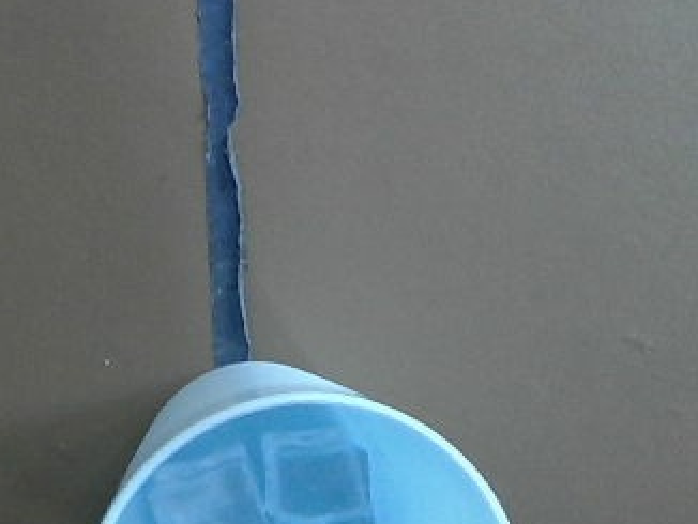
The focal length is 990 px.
From this vantage point, how far off is the point at (557, 362)? [meters] Tell me briefly.
=> About 0.268 metres.
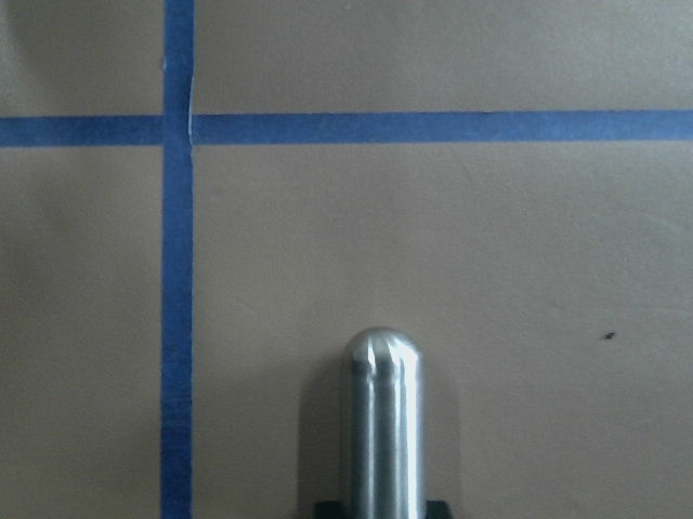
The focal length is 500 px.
From this vantage point, how far off is the point at (166, 96)? [meters] Tell me briefly.
=> About 0.160 metres.
